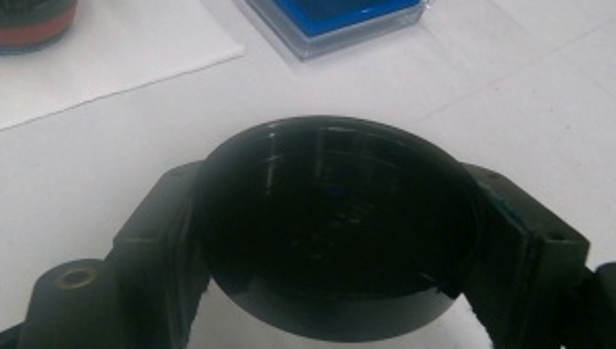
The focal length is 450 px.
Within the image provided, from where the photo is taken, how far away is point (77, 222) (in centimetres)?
14.5

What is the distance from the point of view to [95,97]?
0.575ft

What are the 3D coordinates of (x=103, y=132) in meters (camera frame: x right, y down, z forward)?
(-0.078, -0.016, 0.167)

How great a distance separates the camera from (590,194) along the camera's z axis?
215 millimetres

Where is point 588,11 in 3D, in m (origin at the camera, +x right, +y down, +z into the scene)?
(0.198, -0.116, 0.323)

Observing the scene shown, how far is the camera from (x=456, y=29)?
26.8 centimetres

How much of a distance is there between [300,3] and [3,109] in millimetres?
138

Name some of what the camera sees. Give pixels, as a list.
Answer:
- flat round black disc [337,218]

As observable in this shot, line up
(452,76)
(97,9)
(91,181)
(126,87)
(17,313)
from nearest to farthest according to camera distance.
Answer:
(17,313)
(91,181)
(126,87)
(97,9)
(452,76)

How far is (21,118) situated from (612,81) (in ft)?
1.040

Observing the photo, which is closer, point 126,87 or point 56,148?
point 56,148

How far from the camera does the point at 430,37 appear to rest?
0.840ft

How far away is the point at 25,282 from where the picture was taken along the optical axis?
13.0cm

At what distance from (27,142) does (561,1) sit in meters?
0.344

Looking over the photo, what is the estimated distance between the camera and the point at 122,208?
0.152 meters

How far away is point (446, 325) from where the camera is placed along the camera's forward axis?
0.517ft

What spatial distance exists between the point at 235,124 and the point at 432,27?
143 mm

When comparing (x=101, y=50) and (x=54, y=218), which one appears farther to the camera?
(x=101, y=50)
